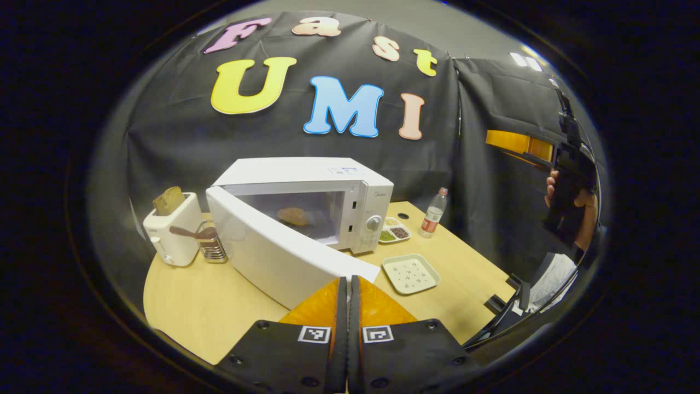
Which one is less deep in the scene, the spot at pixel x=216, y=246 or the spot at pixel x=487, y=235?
spot at pixel x=216, y=246
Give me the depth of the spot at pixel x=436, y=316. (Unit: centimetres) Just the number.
30.9
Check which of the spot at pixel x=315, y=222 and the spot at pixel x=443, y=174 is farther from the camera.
spot at pixel x=443, y=174
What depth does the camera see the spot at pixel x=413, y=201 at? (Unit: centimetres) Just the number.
106.5
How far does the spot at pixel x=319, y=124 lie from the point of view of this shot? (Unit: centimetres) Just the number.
67.8
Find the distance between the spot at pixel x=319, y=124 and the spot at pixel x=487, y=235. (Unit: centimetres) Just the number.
120.6
